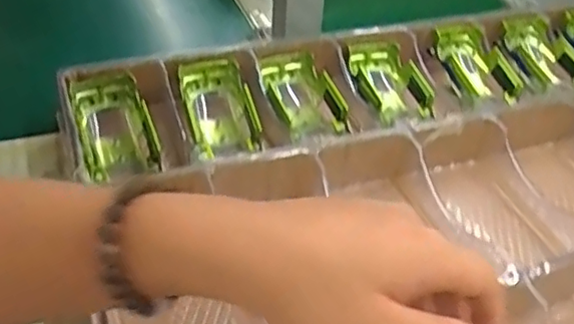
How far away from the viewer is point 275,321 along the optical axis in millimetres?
230

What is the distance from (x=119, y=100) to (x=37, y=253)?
25.6cm

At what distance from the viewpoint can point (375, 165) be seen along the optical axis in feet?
1.61

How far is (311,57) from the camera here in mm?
569

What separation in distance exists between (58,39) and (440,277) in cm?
72.1

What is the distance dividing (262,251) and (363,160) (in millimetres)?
259

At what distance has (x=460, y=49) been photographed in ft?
2.02

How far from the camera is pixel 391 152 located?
48.8 cm

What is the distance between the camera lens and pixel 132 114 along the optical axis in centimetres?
52.7

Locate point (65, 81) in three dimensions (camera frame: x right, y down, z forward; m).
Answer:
(-0.173, -0.063, 0.492)

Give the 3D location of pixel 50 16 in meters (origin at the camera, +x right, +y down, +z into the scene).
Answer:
(-0.312, -0.192, 0.831)

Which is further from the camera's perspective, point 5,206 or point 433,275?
point 5,206

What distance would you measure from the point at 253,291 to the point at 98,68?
1.102ft

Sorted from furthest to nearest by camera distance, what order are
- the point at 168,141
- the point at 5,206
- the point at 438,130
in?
1. the point at 168,141
2. the point at 438,130
3. the point at 5,206

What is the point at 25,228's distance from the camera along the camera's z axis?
0.28m

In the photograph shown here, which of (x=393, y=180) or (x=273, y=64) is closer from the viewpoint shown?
(x=393, y=180)

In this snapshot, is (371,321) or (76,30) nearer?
(371,321)

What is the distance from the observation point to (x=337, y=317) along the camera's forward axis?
0.23m

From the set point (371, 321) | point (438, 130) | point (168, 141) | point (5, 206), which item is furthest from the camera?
point (168, 141)

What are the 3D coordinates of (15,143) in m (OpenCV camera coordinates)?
(-0.221, -0.015, 0.513)

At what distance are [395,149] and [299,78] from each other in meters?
0.14

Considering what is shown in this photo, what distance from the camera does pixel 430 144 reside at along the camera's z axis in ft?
1.57

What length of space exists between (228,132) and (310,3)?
16.0 centimetres
